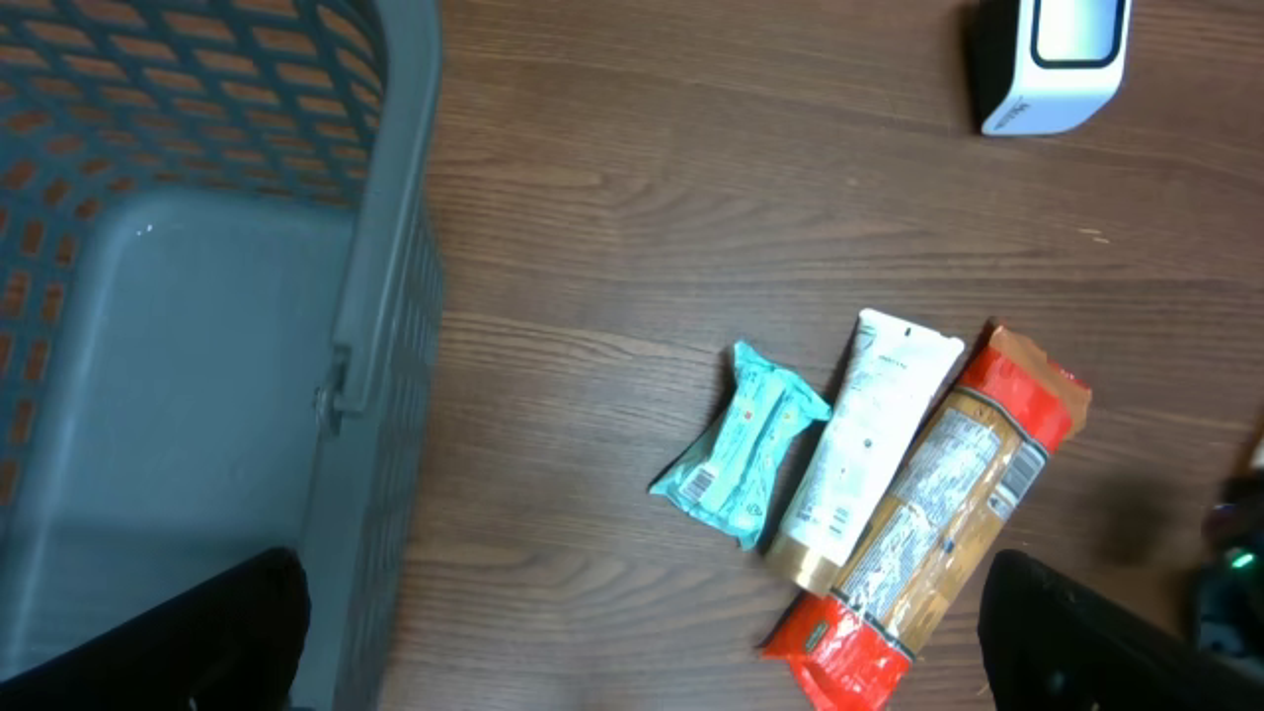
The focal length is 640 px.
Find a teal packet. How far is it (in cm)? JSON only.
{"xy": [717, 482], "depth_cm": 43.9}
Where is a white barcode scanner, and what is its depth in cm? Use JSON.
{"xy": [1047, 42], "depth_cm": 46.4}
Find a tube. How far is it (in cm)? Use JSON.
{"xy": [905, 354], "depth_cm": 46.6}
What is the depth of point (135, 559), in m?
0.409
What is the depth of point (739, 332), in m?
0.486
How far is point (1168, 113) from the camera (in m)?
0.549
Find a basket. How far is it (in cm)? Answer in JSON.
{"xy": [222, 279], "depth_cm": 43.8}
